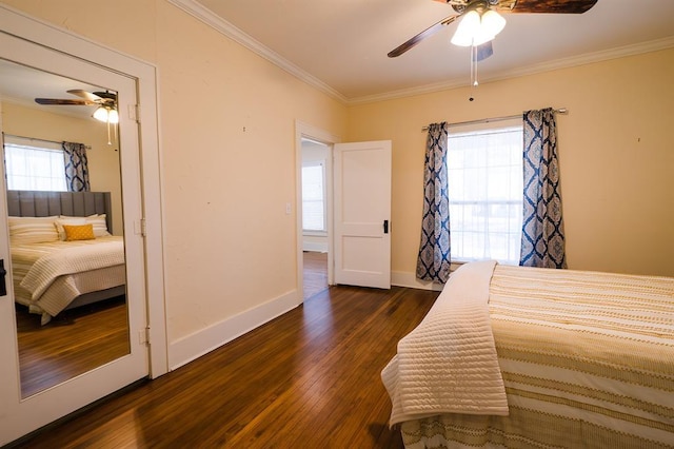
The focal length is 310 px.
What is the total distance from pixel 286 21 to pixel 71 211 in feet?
6.96

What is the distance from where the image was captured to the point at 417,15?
250 centimetres

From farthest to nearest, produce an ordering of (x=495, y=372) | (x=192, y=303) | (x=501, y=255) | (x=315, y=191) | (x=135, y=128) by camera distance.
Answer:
(x=315, y=191)
(x=501, y=255)
(x=192, y=303)
(x=135, y=128)
(x=495, y=372)

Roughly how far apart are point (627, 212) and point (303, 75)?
380 cm

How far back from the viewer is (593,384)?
1.21 m

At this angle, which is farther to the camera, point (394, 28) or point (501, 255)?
point (501, 255)

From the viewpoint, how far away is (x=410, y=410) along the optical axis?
1334 millimetres

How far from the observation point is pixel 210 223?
8.34 ft

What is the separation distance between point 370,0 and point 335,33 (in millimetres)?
522

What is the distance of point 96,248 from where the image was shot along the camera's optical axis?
1995 millimetres

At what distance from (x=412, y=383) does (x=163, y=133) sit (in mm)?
2204

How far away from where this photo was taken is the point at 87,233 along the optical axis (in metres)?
1.96

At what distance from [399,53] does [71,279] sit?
271 cm

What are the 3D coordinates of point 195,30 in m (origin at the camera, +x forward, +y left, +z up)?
(2.38, 1.09, 1.50)

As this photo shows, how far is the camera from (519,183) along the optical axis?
3660 mm

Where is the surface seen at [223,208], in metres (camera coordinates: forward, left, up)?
(2.66, 0.98, 0.14)

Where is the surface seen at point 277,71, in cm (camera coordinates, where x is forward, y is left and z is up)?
(323, 62, 161)

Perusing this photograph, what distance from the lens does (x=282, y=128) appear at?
3.34 m

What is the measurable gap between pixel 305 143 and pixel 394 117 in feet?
11.3

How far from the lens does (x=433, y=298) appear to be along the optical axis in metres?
3.87

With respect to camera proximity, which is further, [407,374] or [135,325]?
[135,325]

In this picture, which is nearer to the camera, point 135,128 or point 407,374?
point 407,374

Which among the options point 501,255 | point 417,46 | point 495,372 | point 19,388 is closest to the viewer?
point 495,372
